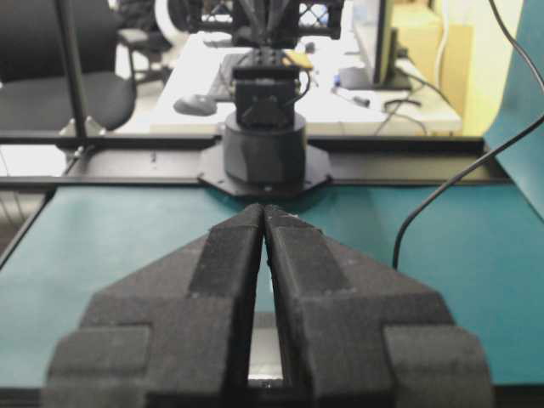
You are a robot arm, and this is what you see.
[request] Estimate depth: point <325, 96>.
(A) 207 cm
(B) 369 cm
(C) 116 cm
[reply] C
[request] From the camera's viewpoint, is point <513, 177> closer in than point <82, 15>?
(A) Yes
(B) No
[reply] A
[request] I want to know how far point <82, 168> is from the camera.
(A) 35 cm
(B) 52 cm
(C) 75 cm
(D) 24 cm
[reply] C
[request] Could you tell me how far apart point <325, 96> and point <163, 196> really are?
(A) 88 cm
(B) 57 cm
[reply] B
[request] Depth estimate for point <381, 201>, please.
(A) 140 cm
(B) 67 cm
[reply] B
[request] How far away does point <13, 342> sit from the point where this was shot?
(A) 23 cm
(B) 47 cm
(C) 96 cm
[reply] B
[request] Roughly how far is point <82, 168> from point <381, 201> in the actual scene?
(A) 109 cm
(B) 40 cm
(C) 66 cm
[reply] B
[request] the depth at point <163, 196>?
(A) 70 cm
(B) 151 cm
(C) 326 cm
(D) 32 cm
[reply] A
